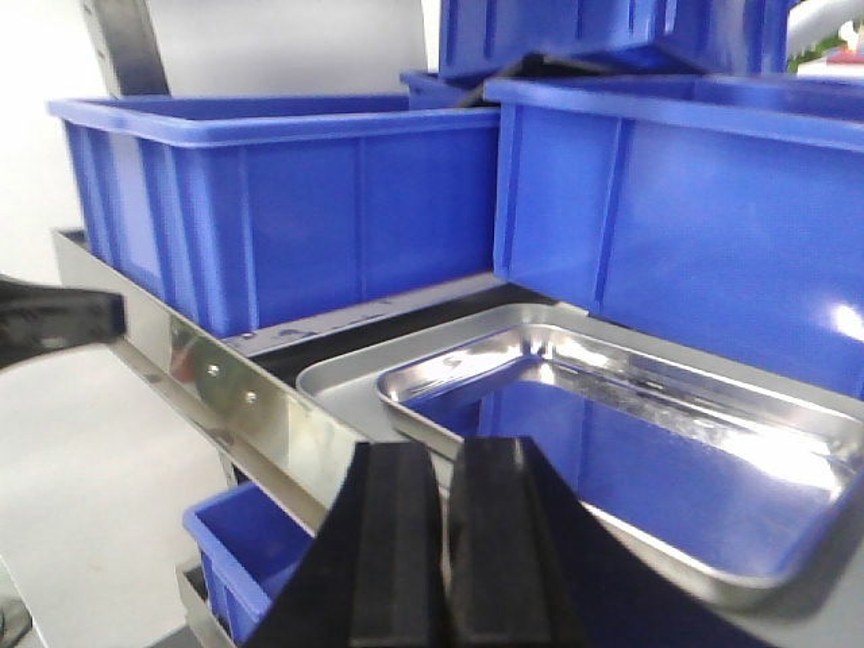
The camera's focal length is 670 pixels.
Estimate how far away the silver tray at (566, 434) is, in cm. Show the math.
Real span ≈ 27.1 cm
Opposite edges: (379, 377), (836, 517)
Span in pixels = sqrt((836 - 379)^2 + (517 - 377)^2) = 478 px
Depth = focal length * real span / span in pixels = 670 * 27.1 / 478 = 38.0 cm
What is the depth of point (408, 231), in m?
0.606
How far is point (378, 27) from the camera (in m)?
1.065
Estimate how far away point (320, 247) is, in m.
0.556
